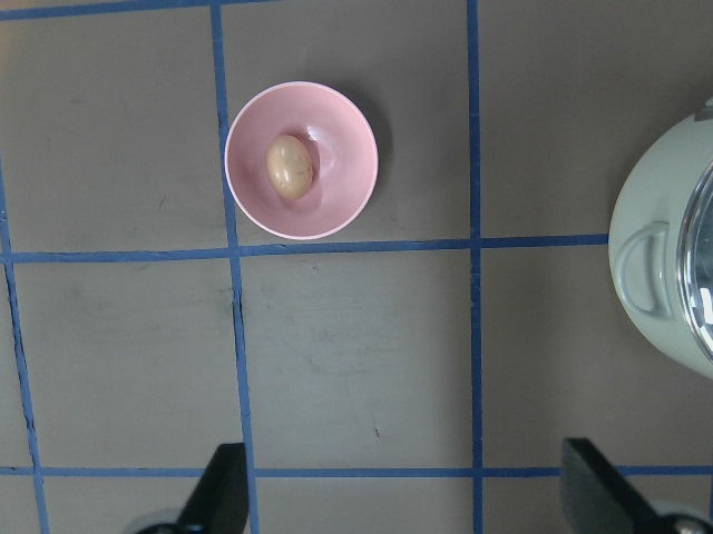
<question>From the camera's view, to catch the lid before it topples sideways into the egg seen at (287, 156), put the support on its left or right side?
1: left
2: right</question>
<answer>1</answer>
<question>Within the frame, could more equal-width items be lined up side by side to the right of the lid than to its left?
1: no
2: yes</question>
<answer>1</answer>
